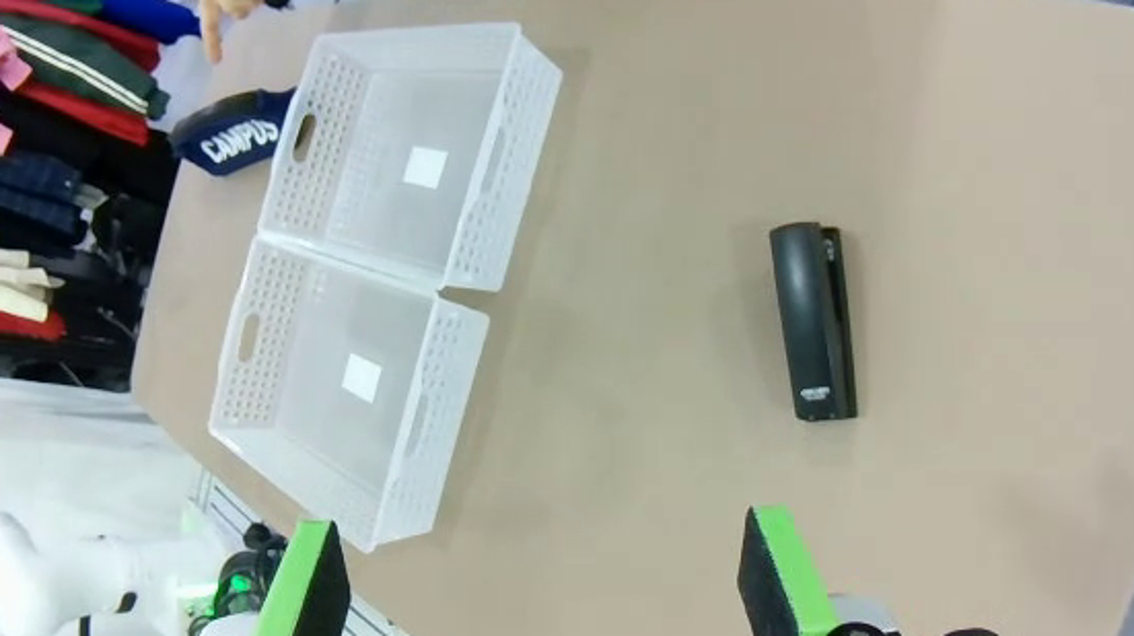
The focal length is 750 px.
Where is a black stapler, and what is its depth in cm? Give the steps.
Pixel: (807, 248)
Edges: (803, 222), (825, 418)
Size in the image = sqrt((825 - 803)^2 + (418 - 222)^2) = 197 px
True size: about 11.3 cm
Depth = focal length * true size / size in the image = 750 * 11.3 / 197 = 43.0 cm
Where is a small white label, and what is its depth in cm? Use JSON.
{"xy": [429, 161], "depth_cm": 68.6}
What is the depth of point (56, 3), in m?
1.55
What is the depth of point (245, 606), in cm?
96.5
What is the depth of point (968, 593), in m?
0.36
